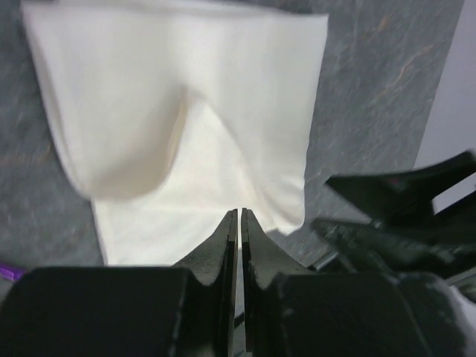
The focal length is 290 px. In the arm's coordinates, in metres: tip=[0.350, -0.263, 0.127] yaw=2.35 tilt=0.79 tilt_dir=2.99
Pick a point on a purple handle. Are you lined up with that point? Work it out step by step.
Purple handle: at (12, 273)
Going straight down, the gripper lands at: (147, 154)
Offset right in the image ≈ -0.107 m
Offset up in the image ≈ -0.060 m
Image right, in the arm's axes = (cos(yaw), sin(yaw)) = (cos(2.35), sin(2.35)) = (-0.703, 0.711)
Image up, in the arm's axes = (-sin(yaw), cos(yaw)) = (-0.711, -0.703)
Move = offset right · image right + offset up · image up = -0.107 · (-0.703, 0.711) + (-0.060) · (-0.711, -0.703) = (0.118, -0.034) m
New position = tip + move = (0.350, -0.263) + (0.118, -0.034) = (0.468, -0.297) m
Distance to move = √(0.118² + (-0.034)²) = 0.123 m
Lined up (within 0.02 m)? 0.123 ≥ 0.02, so no
